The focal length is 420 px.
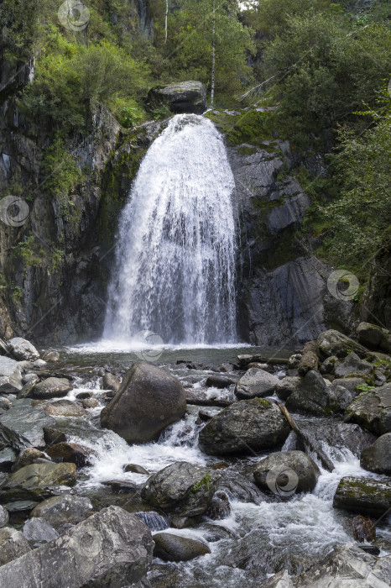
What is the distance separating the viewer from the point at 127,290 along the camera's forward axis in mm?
17328

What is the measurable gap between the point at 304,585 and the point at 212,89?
95.6 feet

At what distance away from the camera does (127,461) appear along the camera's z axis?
20.5 feet

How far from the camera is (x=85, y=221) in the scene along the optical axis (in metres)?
17.7

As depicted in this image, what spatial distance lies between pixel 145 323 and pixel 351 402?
34.9ft

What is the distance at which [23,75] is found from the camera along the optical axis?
616 inches

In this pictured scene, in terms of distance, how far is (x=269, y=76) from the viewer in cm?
2380

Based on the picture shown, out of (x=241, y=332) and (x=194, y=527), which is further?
(x=241, y=332)

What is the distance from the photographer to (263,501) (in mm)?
5117

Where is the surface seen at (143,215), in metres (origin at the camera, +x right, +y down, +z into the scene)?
(-2.23, -3.34, 18.03)

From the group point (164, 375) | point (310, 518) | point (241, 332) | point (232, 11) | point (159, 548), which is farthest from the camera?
point (232, 11)

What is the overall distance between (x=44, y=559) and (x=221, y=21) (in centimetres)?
3245

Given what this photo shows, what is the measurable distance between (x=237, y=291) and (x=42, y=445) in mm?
12069

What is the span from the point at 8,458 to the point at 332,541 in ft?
14.1

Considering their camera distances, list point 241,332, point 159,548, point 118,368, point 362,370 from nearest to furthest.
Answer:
point 159,548, point 362,370, point 118,368, point 241,332

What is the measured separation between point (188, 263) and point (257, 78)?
70.0ft

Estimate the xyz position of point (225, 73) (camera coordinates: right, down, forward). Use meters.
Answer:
(2.06, -15.20, 29.27)

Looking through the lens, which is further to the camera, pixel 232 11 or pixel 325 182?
pixel 232 11

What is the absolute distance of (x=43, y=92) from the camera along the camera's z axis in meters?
16.8

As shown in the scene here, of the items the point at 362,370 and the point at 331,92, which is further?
the point at 331,92

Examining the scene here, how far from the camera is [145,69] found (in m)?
27.3

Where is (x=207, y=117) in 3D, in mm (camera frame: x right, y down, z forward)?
(614, -8908, 21391)

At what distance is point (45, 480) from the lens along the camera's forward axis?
531 centimetres
